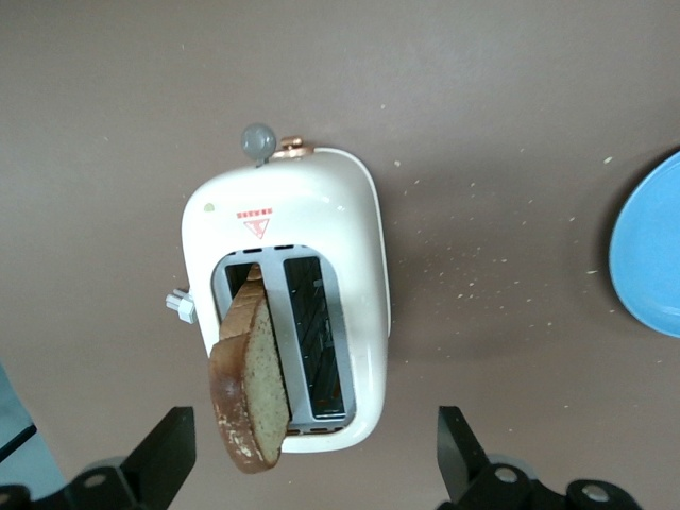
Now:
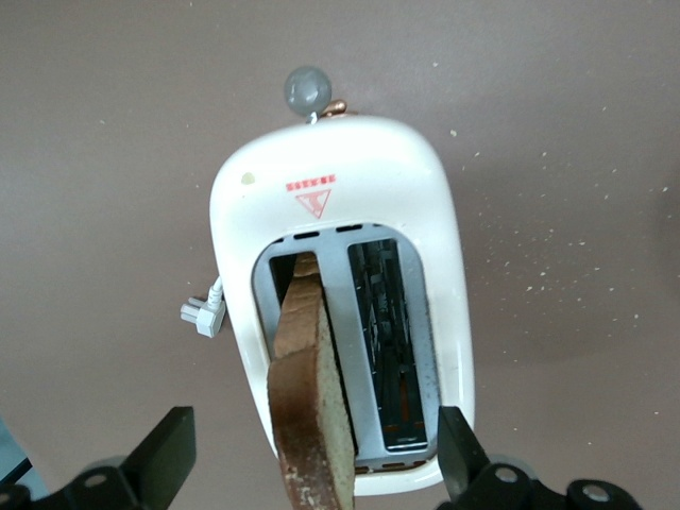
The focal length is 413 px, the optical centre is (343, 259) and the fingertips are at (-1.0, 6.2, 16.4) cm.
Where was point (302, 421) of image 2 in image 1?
[231, 383]
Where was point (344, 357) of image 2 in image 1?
[281, 344]
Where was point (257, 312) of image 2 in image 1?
[215, 306]
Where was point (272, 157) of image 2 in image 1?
[227, 192]
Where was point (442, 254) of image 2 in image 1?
[353, 270]
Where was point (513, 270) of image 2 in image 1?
[446, 280]
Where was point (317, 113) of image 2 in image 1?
[265, 158]
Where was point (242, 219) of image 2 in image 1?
[205, 236]
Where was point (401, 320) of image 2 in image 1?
[325, 317]
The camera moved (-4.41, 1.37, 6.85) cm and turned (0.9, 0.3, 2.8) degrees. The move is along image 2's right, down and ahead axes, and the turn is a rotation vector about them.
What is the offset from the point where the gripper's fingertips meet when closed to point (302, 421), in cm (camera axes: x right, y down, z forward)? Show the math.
Match in image 1: (231, 383)
Lens distortion: small
Without the rotation = (231, 383) rotated by (-0.9, -0.3, -2.8) degrees = (235, 396)
Parallax in x = 235 - 302 = -67 px
Pixels from centre = 235 - 343 = -108 px
Depth = (focal length * move right - pixels from centre * move ahead) / parallax = (413 * (-4.41) - (-108) * 6.85) / (-67) = (-1821.33 - (-739.8)) / (-67) = -1081.53 / (-67) = 16.1 cm
Right of the camera = (x - centre x) * depth / focal length = (302 - 343) * 16.1 / 413 = -1.6 cm
Down from the camera = (y - centre y) * depth / focal length = (421 - 259) * 16.1 / 413 = 6.3 cm
From the fingertips = (right, down, depth) - fingertips = (-1.6, 6.3, 16.1) - (-1.0, 6.2, 16.4) = (-0.6, 0.1, -0.3) cm
Between the fingers? yes
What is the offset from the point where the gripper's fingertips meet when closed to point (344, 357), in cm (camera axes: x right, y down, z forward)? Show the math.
Match in image 1: (281, 344)
Lens distortion: small
Without the rotation = (281, 344) rotated by (-0.9, -0.3, -2.8) degrees = (283, 354)
Parallax in x = 283 - 344 = -61 px
Pixels from centre = 283 - 343 = -60 px
Depth = (focal length * move right - pixels from centre * move ahead) / parallax = (413 * (-4.41) - (-60) * 6.85) / (-61) = (-1821.33 - (-411)) / (-61) = -1410.33 / (-61) = 23.1 cm
Right of the camera = (x - centre x) * depth / focal length = (344 - 343) * 23.1 / 413 = 0.1 cm
Down from the camera = (y - centre y) * depth / focal length = (357 - 259) * 23.1 / 413 = 5.5 cm
From the fingertips = (right, down, depth) - fingertips = (0.1, 5.5, 23.1) - (-1.0, 6.2, 16.4) = (1.1, -0.7, 6.7) cm
Between the fingers? no
